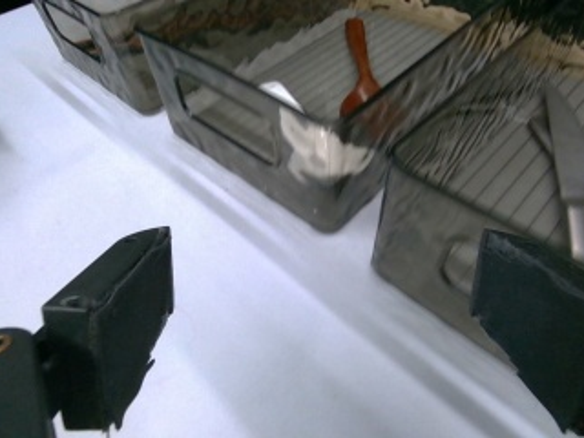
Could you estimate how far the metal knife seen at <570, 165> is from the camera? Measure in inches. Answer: 9.4 in
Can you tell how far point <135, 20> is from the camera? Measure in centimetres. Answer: 25.5 cm
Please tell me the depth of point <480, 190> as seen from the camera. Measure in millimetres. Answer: 231 mm
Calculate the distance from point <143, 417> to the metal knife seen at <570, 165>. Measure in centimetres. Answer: 26.7 cm
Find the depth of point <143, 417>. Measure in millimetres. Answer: 165 mm
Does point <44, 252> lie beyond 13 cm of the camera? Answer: Yes
